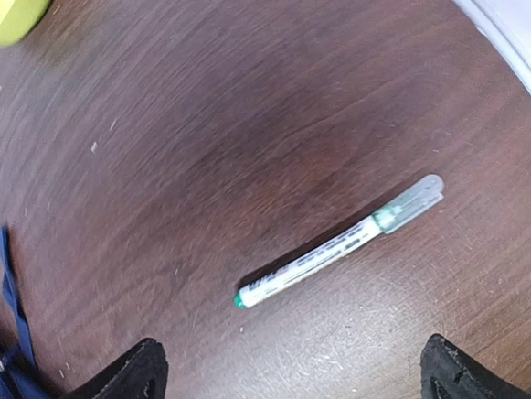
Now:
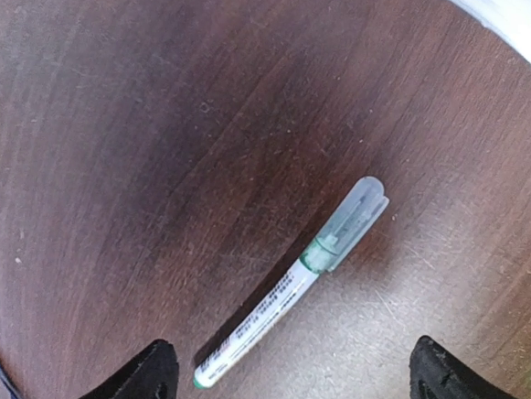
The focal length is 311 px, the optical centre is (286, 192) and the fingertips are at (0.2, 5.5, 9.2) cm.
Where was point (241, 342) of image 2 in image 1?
[299, 270]
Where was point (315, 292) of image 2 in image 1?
[369, 248]
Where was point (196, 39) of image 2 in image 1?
[346, 36]
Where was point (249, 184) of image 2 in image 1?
[352, 151]
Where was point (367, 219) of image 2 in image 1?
[424, 204]
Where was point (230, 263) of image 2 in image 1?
[313, 204]
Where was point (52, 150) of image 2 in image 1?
[185, 65]
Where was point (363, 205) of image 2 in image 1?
[426, 193]
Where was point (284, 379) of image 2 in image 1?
[311, 319]
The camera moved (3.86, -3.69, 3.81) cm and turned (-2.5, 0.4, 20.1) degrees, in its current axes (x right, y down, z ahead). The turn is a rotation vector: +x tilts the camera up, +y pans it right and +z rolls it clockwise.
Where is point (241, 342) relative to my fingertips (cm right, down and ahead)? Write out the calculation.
Same point in image 1: (299, 270)
Lens distortion: too large to triangulate
Depth ≈ 12.7 cm
Right of the camera ≈ -2.0 cm
Down from the camera ≈ 6.7 cm
Offset = (right, down, depth) − fingertips = (-2.0, 6.7, 12.7) − (0.2, 5.5, 9.2) = (-2.2, 1.2, 3.5) cm
Would closing now pinch that exact spot? no
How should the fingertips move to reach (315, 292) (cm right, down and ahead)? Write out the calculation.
Same point in image 1: (369, 248)
Lens distortion: small
Corrected for the turn = (369, 248) rotated by (2.5, -0.4, -20.1) degrees = (378, 203)
Shift in y = 203 − 292 = -89 px
Pixels from centre = 203 − 192 = 11 px
Depth = (focal length × move down − pixels from centre × move ahead) ÷ shift = (311 × (-3.69) − 11 × 3.81) ÷ (-89) = (-1147.59 − 41.91) ÷ (-89) = -1189.5 ÷ (-89) = 13.4 cm
Right of the camera = (x − centre x) × depth ÷ focal length = (315 − 286) × 13.4 ÷ 311 = 1.2 cm
Down from the camera = (y − centre y) × depth ÷ focal length = (292 − 192) × 13.4 ÷ 311 = 4.3 cm
Offset = (right, down, depth) − fingertips = (1.2, 4.3, 13.4) − (0.2, 5.5, 9.2) = (1.0, -1.2, 4.2) cm
Would closing now pinch that exact spot? no
